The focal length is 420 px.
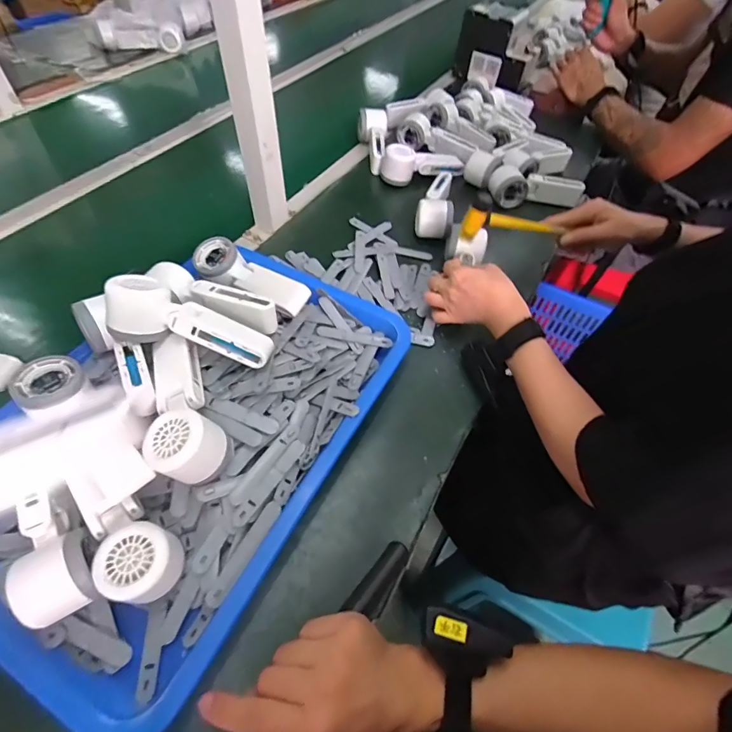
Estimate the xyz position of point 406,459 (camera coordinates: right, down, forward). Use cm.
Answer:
(4.5, 10.4, 46.7)

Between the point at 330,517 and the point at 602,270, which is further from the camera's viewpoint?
the point at 602,270

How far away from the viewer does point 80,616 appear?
1.150 ft

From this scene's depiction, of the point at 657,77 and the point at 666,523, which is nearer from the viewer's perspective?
the point at 666,523

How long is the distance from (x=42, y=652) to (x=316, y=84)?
2035 mm

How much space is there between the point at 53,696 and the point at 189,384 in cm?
25.0

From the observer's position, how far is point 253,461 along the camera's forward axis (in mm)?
406

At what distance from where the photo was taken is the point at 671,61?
106.4 cm

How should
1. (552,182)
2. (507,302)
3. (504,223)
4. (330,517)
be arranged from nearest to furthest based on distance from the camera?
1. (330,517)
2. (507,302)
3. (504,223)
4. (552,182)

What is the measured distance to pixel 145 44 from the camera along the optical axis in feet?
3.764

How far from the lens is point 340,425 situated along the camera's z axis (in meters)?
0.439

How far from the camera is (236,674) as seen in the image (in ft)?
1.151

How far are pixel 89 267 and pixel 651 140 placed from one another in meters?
1.802

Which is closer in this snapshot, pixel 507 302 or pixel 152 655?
pixel 152 655

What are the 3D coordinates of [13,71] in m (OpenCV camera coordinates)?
(-1.072, -0.895, 1.271)

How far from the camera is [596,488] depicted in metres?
0.506

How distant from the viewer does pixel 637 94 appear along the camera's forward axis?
1.126m

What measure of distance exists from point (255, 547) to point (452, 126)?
0.895 meters

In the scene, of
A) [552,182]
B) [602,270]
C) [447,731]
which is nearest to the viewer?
[447,731]

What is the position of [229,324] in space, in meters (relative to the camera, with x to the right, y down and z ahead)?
(-0.143, -0.044, 0.438)

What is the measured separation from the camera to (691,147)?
81.7 centimetres

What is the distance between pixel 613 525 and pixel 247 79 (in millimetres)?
696
